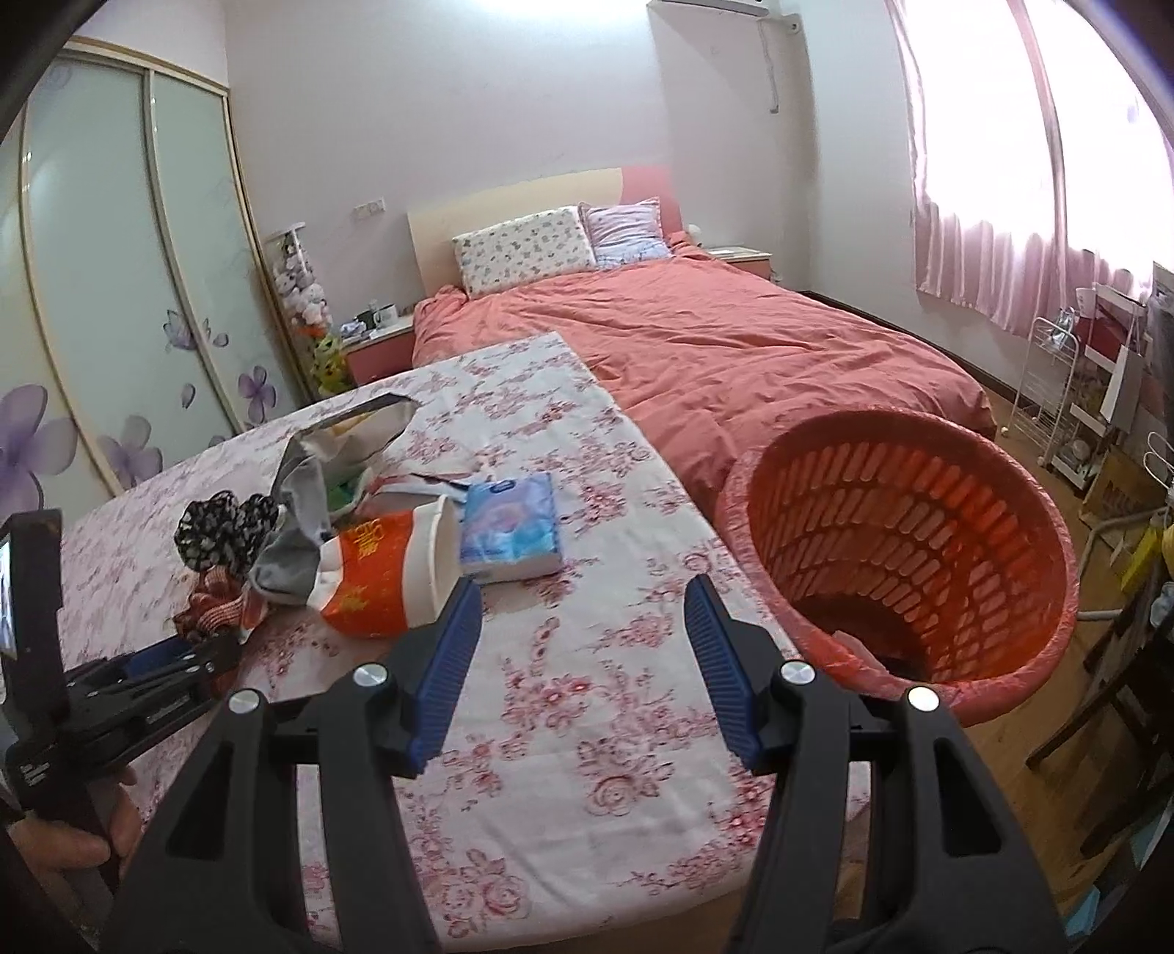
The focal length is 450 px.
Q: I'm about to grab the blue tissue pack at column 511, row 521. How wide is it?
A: I'd say 2.1 inches.
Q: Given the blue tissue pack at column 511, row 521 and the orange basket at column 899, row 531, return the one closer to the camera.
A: The blue tissue pack is the nearer one.
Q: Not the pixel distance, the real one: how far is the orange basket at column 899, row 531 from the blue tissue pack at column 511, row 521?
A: It's about 14.8 inches.
